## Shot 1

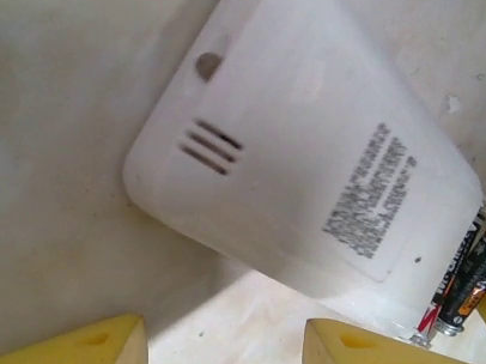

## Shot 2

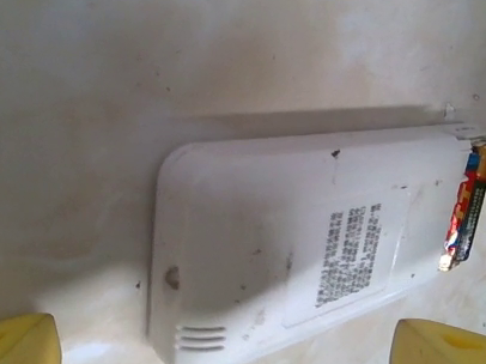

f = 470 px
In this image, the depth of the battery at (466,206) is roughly 5.9 inches.
